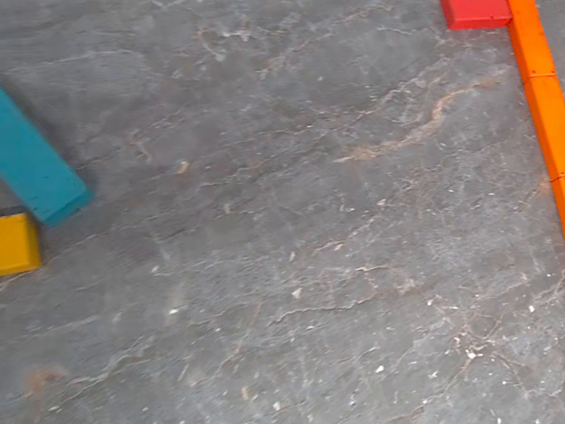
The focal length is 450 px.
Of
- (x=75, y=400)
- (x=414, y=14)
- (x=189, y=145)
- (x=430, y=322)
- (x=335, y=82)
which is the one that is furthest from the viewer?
(x=414, y=14)

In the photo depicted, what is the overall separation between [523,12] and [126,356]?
16.07 inches

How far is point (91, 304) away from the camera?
30.4 centimetres

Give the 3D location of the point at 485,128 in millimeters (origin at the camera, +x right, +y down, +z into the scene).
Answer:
(174, -68, 357)

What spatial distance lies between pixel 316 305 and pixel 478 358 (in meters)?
0.126

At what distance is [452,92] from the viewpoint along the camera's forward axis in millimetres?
363

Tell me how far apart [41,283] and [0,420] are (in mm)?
70

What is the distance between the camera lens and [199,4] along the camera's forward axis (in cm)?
36.1

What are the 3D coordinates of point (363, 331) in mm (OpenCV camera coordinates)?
(58, 78, 307)

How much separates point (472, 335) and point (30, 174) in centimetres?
30.3

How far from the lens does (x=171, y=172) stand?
327 millimetres

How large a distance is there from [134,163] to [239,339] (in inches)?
5.03

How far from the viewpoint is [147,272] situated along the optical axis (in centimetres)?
31.0

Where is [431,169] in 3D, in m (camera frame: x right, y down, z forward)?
(0.120, -0.032, 0.343)

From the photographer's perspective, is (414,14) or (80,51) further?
(414,14)

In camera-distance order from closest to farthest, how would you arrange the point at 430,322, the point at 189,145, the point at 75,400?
the point at 75,400 → the point at 430,322 → the point at 189,145

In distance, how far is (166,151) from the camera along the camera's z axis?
330mm

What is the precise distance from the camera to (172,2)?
14.15 inches

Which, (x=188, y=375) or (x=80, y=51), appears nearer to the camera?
(x=188, y=375)

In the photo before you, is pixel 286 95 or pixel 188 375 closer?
pixel 188 375

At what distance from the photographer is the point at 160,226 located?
317 mm

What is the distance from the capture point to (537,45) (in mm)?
367

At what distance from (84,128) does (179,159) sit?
60 mm
